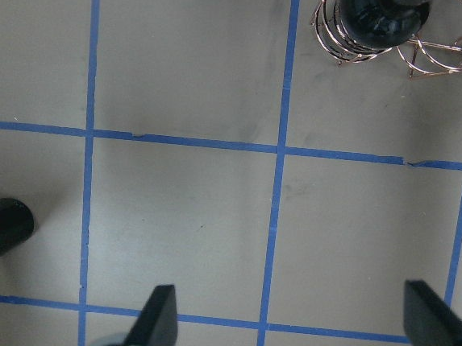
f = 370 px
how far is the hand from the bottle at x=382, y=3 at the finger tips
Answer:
Estimated at 21.2 centimeters.
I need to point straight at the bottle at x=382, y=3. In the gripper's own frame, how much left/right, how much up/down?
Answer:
The gripper should go 7.6 centimeters to the right and 15.6 centimeters up.
